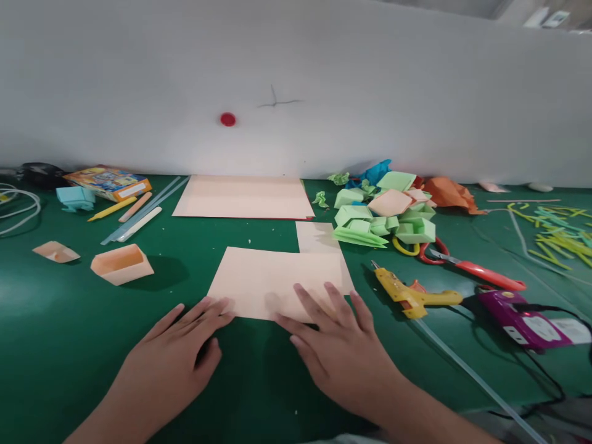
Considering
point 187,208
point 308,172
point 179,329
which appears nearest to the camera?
point 179,329

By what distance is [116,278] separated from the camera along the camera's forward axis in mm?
256

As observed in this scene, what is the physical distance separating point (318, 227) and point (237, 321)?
287mm

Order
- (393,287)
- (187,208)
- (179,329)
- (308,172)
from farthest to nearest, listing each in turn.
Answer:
1. (308,172)
2. (187,208)
3. (393,287)
4. (179,329)

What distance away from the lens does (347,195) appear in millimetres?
496

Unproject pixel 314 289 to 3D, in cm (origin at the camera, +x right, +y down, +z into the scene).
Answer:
(2.9, 14.2, 31.7)

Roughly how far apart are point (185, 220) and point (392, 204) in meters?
0.442

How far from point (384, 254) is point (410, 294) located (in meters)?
0.113

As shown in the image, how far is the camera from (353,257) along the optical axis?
0.407 meters

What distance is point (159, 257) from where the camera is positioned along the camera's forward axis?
32.2cm

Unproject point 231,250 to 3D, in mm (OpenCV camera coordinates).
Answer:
(-123, 72, 362)

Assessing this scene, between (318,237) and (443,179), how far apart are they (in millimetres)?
495

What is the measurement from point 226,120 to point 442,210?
637 millimetres

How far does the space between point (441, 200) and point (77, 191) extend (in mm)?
876

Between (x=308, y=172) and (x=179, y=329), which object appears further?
(x=308, y=172)

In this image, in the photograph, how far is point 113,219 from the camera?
366 mm

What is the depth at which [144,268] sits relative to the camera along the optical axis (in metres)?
0.276

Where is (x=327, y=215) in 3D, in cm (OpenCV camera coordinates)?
(7.5, -2.0, 49.4)

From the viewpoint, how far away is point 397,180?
1.596ft

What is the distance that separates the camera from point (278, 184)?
0.559 meters

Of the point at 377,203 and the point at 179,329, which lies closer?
the point at 179,329

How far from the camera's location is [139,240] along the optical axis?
1.124 feet

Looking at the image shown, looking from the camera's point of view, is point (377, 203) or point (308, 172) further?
point (308, 172)
